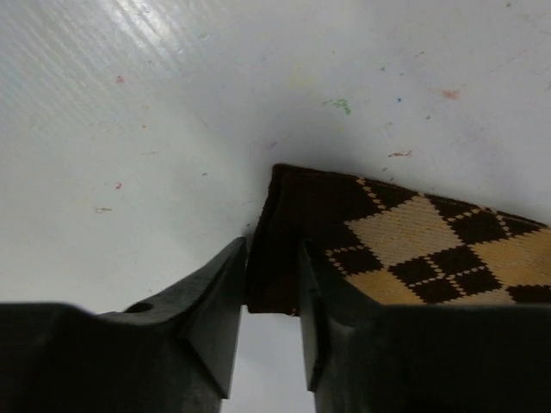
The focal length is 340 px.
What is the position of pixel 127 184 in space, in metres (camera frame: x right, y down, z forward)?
(-0.064, -0.008, 0.139)

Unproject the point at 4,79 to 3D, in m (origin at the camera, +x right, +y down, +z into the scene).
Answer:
(-0.097, -0.044, 0.117)

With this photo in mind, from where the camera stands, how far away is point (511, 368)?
30 millimetres

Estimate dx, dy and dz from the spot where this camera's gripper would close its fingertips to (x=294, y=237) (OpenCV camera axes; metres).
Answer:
(0.010, -0.004, 0.000)

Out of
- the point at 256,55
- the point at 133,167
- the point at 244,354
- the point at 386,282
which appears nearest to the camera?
the point at 256,55

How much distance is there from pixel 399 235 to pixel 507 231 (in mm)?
47

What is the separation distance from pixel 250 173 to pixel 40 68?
0.268ft

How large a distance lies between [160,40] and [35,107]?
0.178ft

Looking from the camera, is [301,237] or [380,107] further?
[301,237]

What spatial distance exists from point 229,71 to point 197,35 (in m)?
0.015

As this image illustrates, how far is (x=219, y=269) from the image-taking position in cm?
10.6

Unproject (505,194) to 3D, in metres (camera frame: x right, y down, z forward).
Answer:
(0.095, -0.004, 0.143)

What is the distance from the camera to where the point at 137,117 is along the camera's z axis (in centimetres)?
12.5

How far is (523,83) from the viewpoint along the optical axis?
0.120m

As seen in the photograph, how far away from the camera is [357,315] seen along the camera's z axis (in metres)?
0.071

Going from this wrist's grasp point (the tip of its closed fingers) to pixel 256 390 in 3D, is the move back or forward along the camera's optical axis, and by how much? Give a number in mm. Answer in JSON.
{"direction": "forward", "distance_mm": 62}

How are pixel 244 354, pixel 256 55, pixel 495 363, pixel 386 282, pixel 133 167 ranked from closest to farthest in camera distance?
pixel 495 363, pixel 256 55, pixel 133 167, pixel 386 282, pixel 244 354

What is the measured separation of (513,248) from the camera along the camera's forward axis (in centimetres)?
15.0

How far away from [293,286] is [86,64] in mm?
124

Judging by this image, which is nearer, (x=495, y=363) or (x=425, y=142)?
(x=495, y=363)

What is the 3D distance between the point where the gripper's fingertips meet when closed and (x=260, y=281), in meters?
0.022

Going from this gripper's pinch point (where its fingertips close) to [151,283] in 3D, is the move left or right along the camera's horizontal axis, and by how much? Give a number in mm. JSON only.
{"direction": "left", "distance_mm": 59}

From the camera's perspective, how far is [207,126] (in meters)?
0.127

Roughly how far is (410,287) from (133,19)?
6.19 inches

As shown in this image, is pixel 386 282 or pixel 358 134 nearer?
pixel 358 134

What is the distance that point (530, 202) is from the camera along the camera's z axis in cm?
14.5

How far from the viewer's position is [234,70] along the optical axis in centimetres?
11.7
